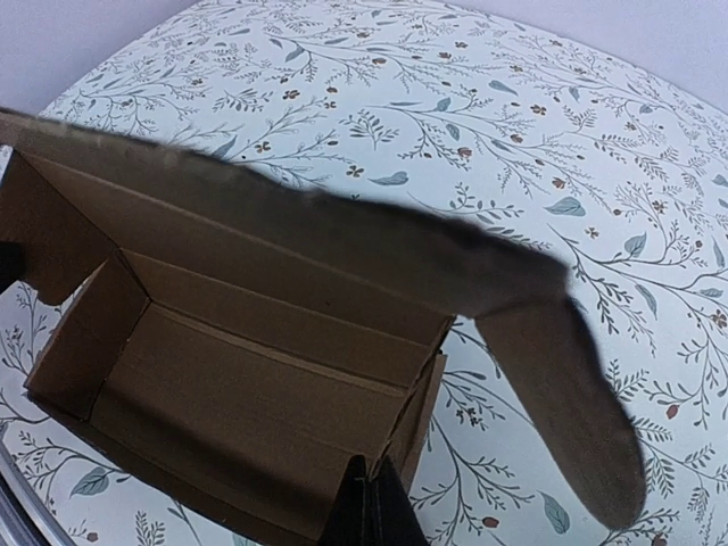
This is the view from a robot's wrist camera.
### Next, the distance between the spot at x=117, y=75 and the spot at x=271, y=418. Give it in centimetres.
Approx. 50.7 centimetres

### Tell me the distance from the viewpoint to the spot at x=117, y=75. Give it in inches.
Approx. 16.2 inches

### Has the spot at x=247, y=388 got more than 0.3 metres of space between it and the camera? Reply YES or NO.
NO

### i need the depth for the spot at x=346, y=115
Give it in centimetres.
Approx. 31.7 centimetres

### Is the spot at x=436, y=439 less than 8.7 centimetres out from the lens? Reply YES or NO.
NO

